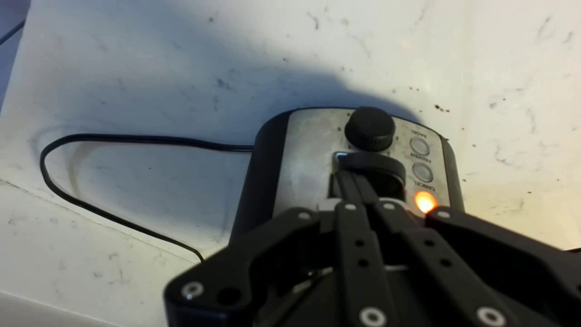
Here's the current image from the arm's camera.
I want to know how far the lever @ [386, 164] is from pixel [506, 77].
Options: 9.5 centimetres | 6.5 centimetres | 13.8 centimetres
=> 9.5 centimetres
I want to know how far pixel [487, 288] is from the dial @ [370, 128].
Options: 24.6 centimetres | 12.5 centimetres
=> 12.5 centimetres
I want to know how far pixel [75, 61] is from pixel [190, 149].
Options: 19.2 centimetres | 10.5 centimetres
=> 10.5 centimetres
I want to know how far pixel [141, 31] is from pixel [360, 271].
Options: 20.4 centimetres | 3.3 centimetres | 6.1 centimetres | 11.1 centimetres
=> 20.4 centimetres
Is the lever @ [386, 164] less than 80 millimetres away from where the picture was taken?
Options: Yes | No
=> No
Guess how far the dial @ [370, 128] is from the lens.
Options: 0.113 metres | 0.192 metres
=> 0.192 metres
